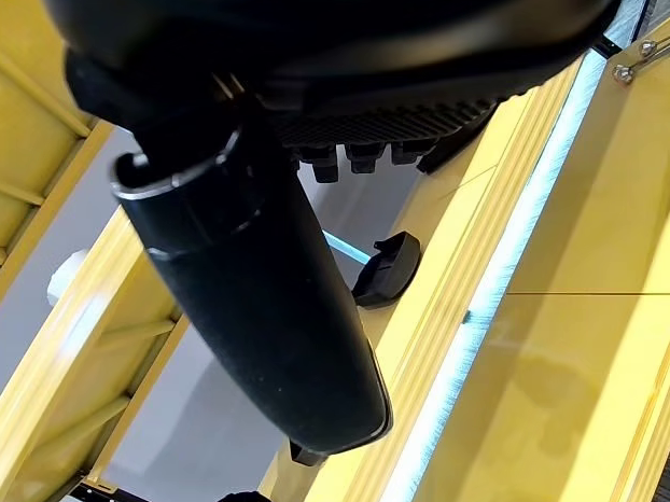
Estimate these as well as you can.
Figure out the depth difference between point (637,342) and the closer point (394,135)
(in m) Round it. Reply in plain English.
The extra depth of point (637,342) over point (394,135) is 0.47 m.
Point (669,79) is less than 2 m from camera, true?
Yes
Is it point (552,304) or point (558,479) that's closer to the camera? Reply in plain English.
Of point (558,479) and point (552,304), the one nearer the lens is point (558,479).
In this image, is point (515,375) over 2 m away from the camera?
No
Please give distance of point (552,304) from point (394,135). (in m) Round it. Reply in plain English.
The segment joining point (552,304) and point (394,135) has a length of 0.85 m.
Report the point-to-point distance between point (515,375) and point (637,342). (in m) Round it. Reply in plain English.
As the crow flies, point (515,375) to point (637,342) is 0.25 m.
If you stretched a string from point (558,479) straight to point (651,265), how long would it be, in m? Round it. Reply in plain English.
Point (651,265) lies at a distance from point (558,479) of about 0.41 m.
